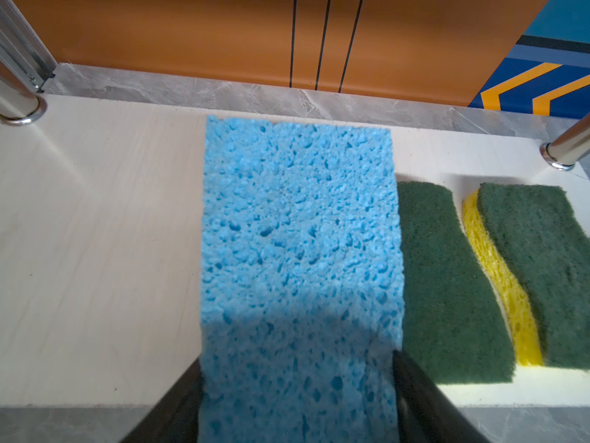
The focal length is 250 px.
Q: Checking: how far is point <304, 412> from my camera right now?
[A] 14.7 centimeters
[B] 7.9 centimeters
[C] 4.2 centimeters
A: B
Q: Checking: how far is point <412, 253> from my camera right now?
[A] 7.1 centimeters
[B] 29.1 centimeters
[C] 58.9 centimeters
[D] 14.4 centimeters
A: D
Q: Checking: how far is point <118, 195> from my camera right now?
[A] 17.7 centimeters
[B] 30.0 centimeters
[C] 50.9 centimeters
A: A
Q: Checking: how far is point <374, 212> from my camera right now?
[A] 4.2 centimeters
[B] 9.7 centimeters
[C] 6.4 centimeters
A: B
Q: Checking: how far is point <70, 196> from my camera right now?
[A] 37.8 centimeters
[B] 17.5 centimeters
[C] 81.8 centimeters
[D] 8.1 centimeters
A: B
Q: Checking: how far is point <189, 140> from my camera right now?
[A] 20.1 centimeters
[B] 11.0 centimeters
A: A
